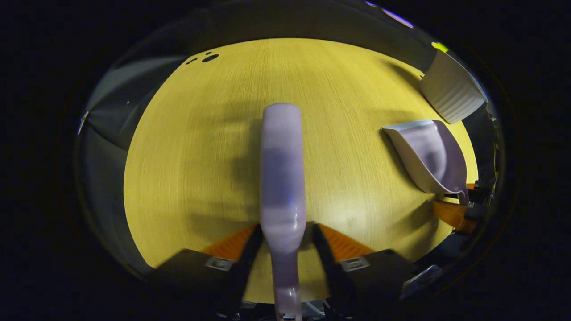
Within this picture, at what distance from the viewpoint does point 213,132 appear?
0.561ft

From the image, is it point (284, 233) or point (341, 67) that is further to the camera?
point (341, 67)

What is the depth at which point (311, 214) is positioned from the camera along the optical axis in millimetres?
150

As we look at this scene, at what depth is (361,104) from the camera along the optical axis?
0.187m

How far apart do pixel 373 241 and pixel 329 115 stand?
0.684ft

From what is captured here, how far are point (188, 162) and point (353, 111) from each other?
0.253 metres

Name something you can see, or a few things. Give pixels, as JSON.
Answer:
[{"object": "broom", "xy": [281, 178]}]

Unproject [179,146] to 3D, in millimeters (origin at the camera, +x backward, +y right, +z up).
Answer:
(-171, -159, 30)

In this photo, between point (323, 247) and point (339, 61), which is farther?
point (339, 61)

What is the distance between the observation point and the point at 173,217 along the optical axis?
150 mm

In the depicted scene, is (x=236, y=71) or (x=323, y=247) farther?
(x=236, y=71)

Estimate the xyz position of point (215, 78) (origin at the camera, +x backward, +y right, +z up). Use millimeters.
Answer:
(-195, -129, 177)

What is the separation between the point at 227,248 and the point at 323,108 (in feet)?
0.693

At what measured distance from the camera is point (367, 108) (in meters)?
0.185

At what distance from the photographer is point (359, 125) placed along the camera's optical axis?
0.177 m

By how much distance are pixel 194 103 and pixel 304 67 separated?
0.205 meters

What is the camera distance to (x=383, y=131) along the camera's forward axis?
0.175m

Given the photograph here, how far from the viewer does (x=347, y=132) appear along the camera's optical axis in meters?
0.174
